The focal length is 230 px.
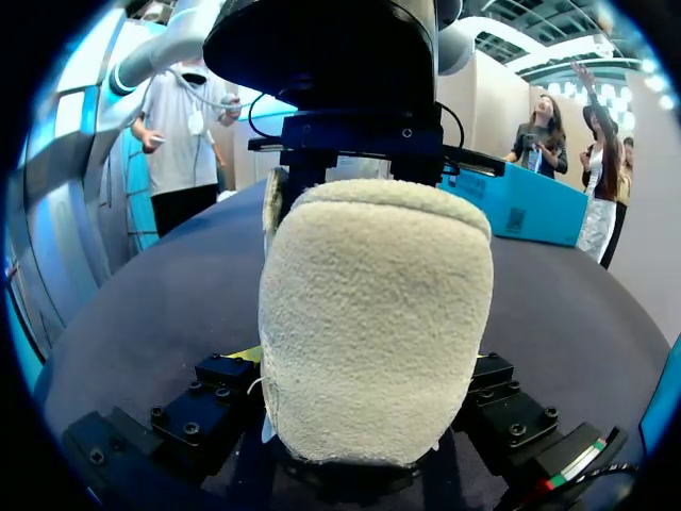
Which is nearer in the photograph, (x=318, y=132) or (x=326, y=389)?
(x=326, y=389)

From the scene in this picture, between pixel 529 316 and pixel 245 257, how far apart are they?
13.12 inches

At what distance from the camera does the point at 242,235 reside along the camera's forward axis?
31.8cm

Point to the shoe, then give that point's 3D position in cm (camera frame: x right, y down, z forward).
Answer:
[374,309], at (0.4, 1.1, 5.0)

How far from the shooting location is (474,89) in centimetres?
111.8

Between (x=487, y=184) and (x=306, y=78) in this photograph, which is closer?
(x=306, y=78)

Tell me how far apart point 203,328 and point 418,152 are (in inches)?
7.72

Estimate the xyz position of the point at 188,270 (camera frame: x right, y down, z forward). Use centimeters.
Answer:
(-20.7, 1.1, 22.3)

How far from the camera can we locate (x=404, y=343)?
0.050m

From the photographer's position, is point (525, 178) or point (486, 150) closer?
point (525, 178)

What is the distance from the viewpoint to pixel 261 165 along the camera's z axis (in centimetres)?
172.4

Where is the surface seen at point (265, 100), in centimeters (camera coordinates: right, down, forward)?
(-73.9, -132.8, 138.4)

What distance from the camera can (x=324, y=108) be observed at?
8.7 centimetres

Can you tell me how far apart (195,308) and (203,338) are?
0.146 feet

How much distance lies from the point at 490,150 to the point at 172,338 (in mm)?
1965

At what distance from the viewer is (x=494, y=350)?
14.3cm

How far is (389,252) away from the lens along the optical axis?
0.163 feet

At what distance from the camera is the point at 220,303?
18.0 cm
